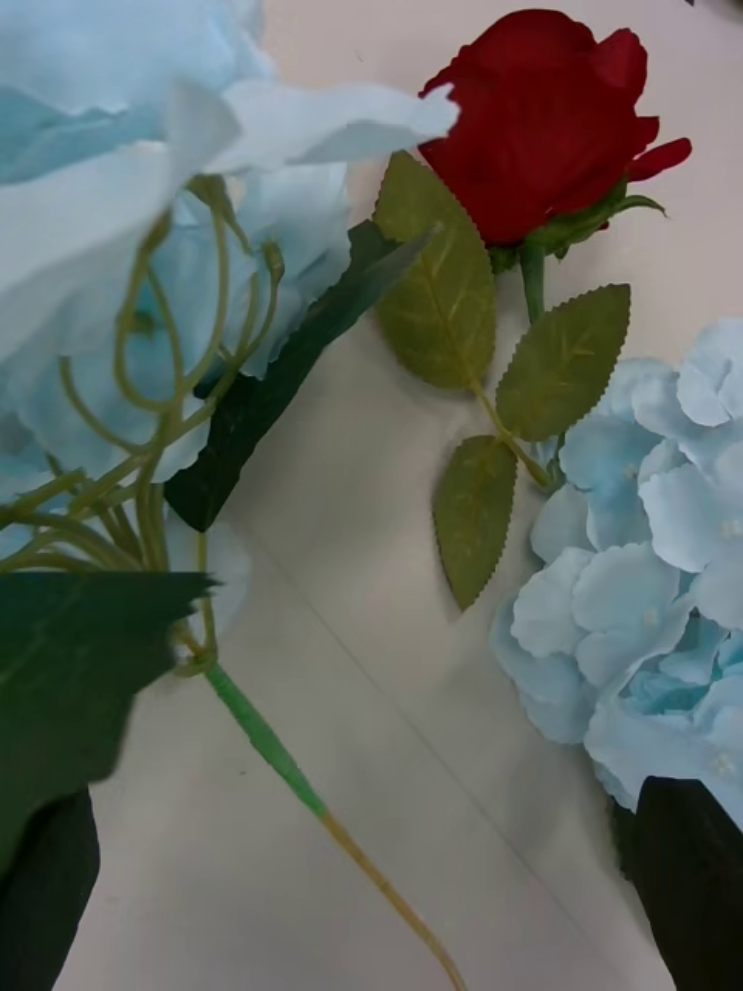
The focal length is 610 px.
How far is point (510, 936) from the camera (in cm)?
18.9
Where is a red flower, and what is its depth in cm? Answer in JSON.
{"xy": [542, 116], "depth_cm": 17.2}
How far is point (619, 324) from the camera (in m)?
0.181
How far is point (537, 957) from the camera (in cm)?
19.1
